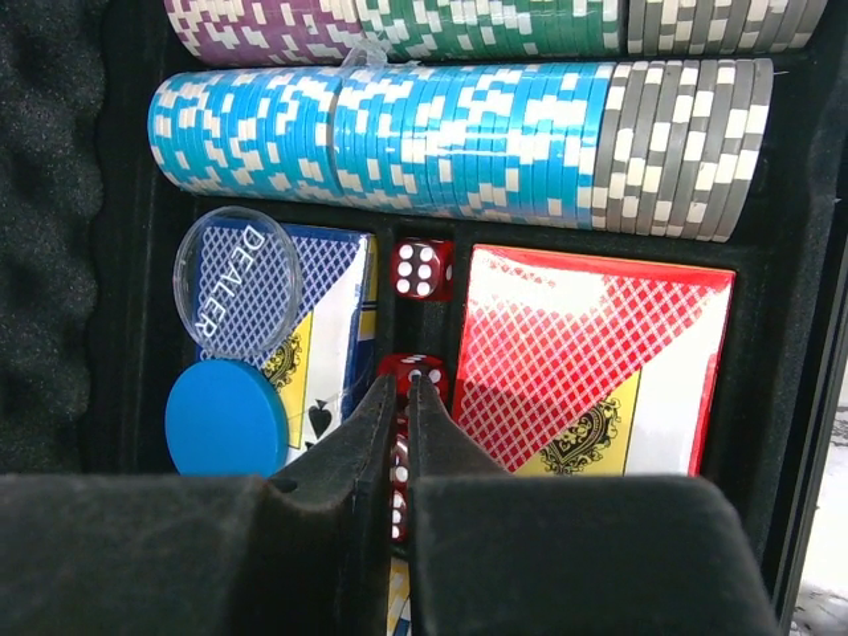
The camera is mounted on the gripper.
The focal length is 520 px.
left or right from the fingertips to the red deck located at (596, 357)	right
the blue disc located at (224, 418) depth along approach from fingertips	0.7cm
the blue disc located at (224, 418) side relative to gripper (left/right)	left
